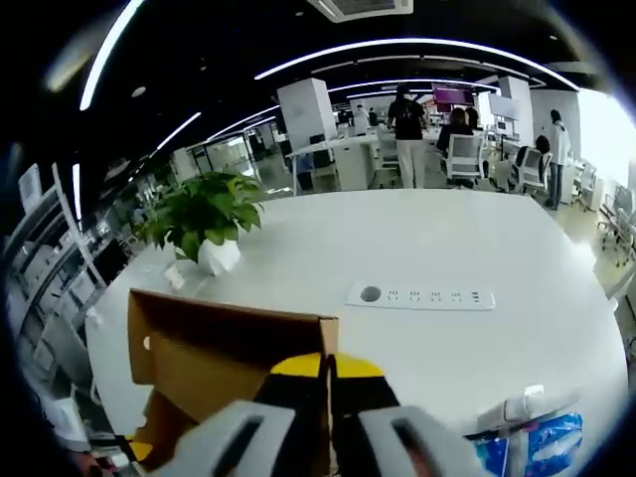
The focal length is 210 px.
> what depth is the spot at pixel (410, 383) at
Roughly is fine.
9 inches
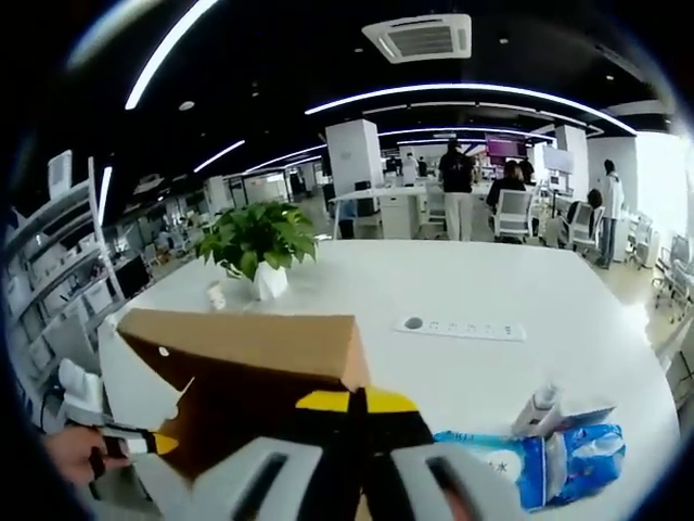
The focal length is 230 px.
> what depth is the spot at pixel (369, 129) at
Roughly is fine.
184 inches
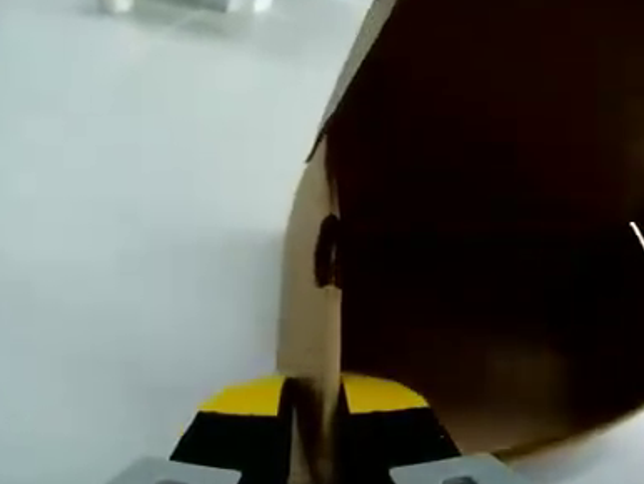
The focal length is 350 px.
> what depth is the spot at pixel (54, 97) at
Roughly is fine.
9 inches
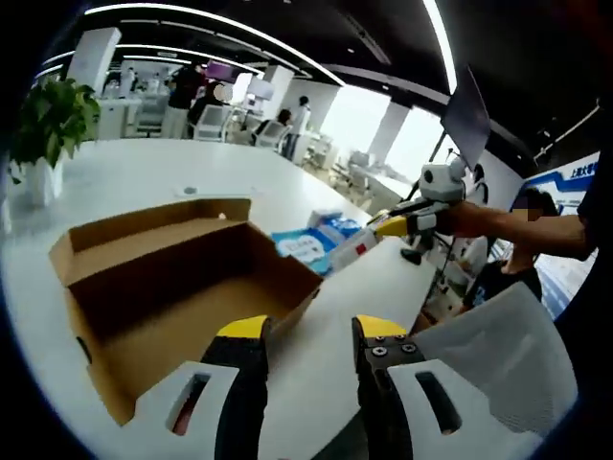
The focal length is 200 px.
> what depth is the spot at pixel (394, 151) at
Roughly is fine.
166 inches
